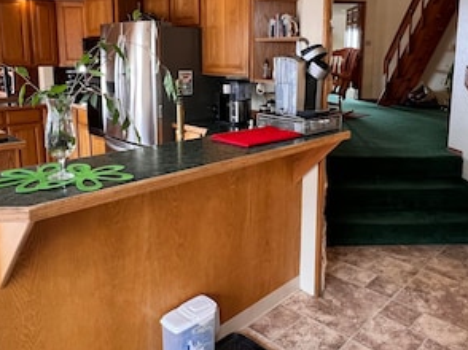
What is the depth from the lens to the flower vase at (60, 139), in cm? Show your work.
Opposite edges: (60, 98), (60, 180)
True size parallel to the image plane ~ 29.1 cm
Apparent size = 180 - 98 = 82 px
Focal length ~ 420 px
Distance = focal length * true size / apparent size = 420 * 29.1 / 82 = 149.0 cm
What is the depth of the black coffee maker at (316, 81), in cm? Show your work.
Opposite edges: (309, 44), (318, 109)
True size parallel to the image plane ~ 38.2 cm
Apparent size = sqrt((318 - 309)**2 + (109 - 44)**2) = 66 px
Distance = focal length * true size / apparent size = 420 * 38.2 / 66 = 243.1 cm
